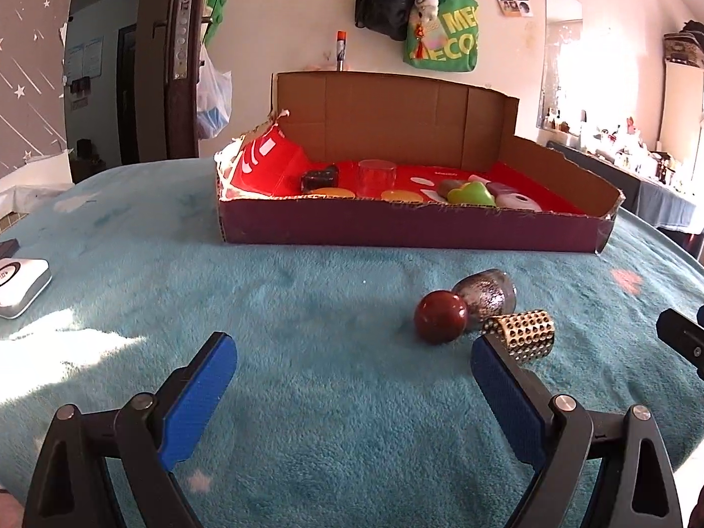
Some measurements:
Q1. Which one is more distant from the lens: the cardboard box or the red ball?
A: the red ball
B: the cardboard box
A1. B

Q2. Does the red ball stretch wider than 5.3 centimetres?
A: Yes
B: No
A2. B

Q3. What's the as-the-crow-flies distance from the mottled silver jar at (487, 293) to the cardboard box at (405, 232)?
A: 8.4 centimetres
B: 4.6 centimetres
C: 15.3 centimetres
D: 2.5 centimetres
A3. A

